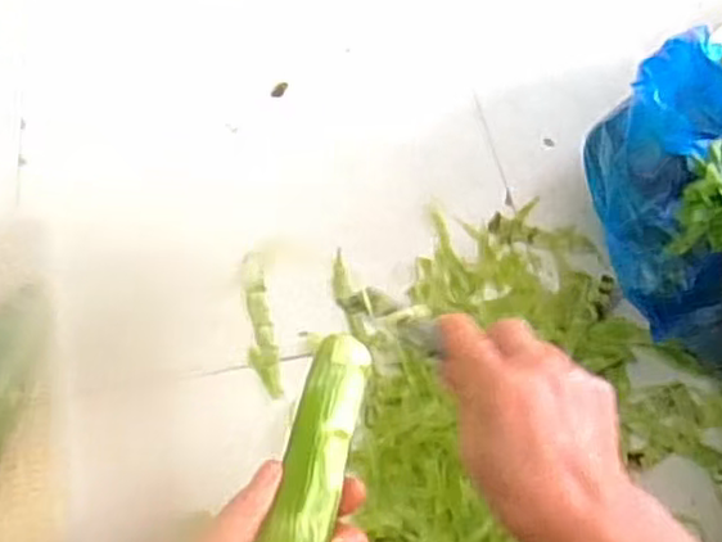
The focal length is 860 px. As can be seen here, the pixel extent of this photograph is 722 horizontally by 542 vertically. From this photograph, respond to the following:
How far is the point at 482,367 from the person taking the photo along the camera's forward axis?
0.430 metres

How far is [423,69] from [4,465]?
0.697 metres

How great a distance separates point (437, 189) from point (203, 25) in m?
0.418

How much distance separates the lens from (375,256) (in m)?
1.016

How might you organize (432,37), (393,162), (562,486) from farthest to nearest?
(432,37) → (393,162) → (562,486)

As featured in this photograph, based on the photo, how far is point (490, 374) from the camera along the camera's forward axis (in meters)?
0.423

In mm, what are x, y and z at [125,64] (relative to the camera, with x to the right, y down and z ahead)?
(-316, -279, 1170)

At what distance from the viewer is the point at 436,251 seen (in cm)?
102.8

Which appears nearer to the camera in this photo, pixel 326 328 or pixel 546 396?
pixel 546 396

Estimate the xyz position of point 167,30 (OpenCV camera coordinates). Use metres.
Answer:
(-0.267, -0.335, 1.195)

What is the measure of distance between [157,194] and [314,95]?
245 mm

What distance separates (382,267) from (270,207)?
16.1cm

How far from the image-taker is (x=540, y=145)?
3.611ft

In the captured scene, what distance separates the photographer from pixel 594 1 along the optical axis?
1229 millimetres

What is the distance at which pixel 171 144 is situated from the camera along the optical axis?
1.100 meters

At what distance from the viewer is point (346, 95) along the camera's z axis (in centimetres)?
114.9

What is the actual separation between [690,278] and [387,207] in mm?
394

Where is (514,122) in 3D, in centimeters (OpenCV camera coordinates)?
(20.4, -19.7, 112.2)

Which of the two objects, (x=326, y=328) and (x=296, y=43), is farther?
(x=296, y=43)

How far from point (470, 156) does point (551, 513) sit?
754mm

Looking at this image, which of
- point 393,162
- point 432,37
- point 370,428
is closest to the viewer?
point 370,428

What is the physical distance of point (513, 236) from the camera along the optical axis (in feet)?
3.394
